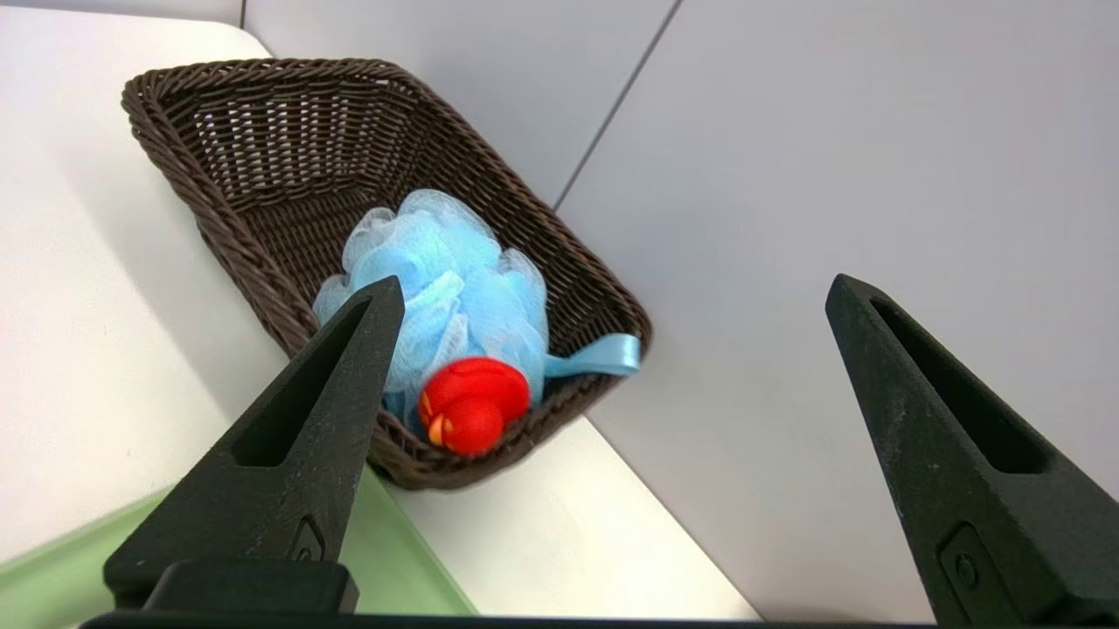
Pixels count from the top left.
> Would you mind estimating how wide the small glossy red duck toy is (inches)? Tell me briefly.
Just about 1.9 inches.
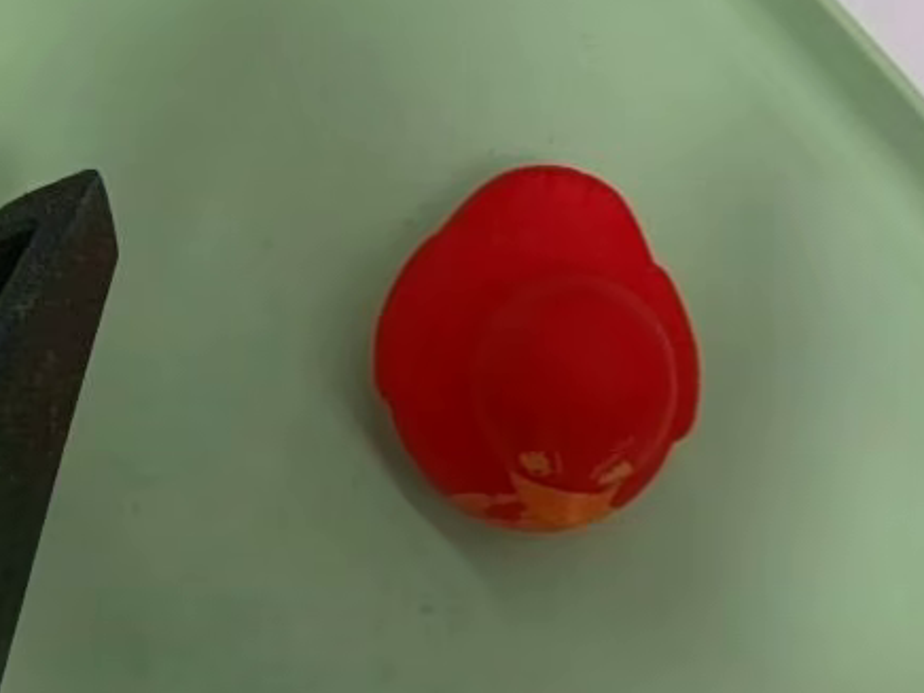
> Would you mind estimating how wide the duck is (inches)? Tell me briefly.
Just about 1.7 inches.
